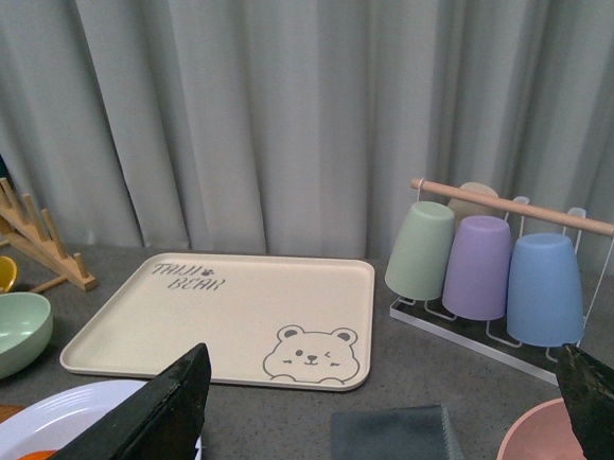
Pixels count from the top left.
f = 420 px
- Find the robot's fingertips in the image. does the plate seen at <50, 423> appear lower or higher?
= Lower
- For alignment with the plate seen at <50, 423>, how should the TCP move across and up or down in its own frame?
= Left: 29.1 cm, down: 27.3 cm
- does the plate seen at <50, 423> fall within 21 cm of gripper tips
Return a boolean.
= False
